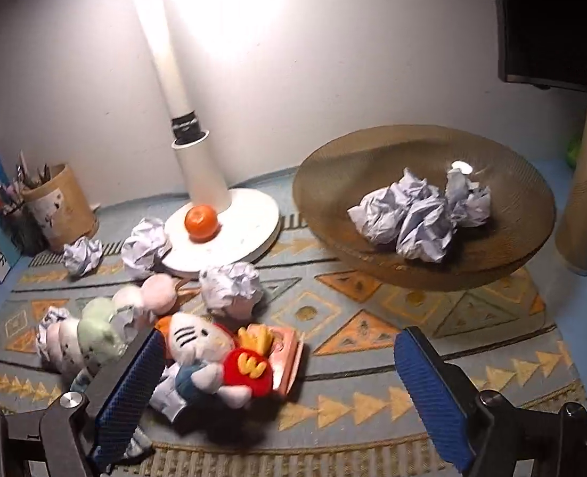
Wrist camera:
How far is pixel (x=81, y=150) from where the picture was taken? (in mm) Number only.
425
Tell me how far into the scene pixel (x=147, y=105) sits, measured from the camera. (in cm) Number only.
39.2
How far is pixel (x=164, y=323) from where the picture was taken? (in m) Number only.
0.260
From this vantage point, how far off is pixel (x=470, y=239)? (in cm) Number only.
31.5
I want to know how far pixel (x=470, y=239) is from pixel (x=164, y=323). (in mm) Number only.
313
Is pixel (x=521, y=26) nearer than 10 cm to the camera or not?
no
